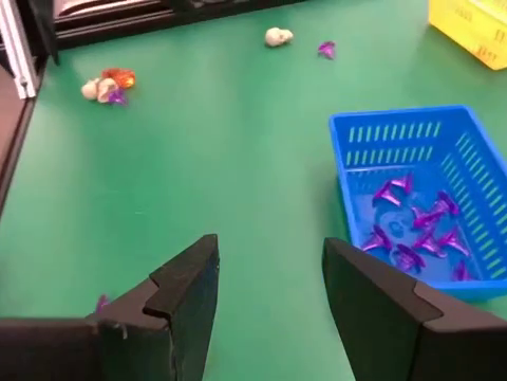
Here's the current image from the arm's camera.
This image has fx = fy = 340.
What is the Euclidean distance from the gripper fingertips to the blue tray near (437, 201)?
Options: 22.8 cm | 15.1 cm | 6.6 cm | 10.0 cm
22.8 cm
